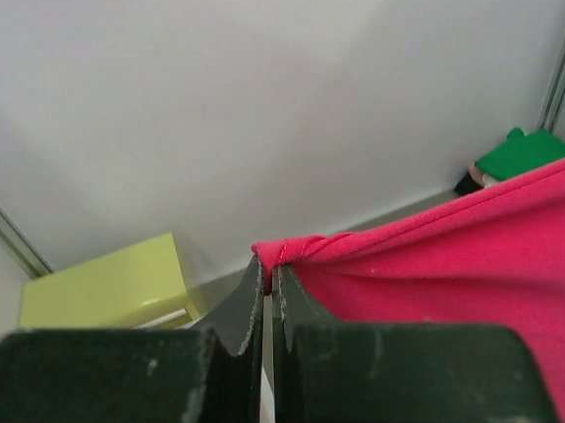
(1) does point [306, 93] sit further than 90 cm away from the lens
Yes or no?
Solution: no
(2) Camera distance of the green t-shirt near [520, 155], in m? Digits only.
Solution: 0.865
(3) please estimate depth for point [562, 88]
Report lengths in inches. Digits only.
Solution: 35.4
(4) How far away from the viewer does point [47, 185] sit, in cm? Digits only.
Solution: 64.7
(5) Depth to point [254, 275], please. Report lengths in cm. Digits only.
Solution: 12.0
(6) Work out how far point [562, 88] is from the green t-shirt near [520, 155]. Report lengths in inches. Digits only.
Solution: 8.0
